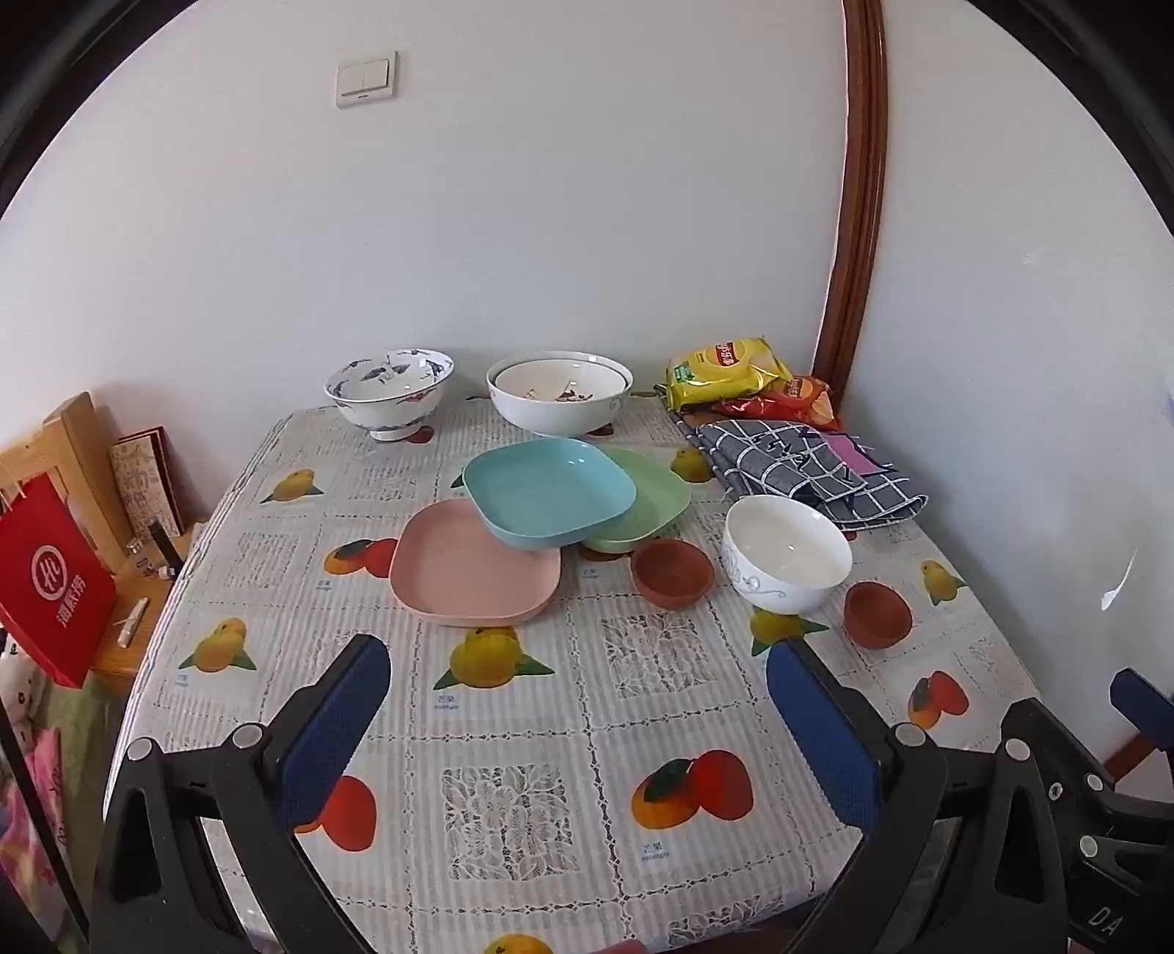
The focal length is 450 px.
1. Is the large white bowl at <536, 382> at a larger or smaller distance from the camera than the pink plate at <454, 574>? Say farther or closer.
farther
2. Which direction, right or left, gets the pink plate at <454, 574> over to the brown bowl at <670, 571>?
right
3. In the image, should the brown bowl at <670, 571> move up or down to reach the large white bowl at <536, 382>?
up
4. Would the gripper, opening to 4 centimeters, be too small for the brown bowl at <670, 571>? Write 1 for yes and 0 for no.
1
5. Is the large white bowl at <536, 382> closer to the camera or farther from it than the blue plate at <540, 494>?
farther
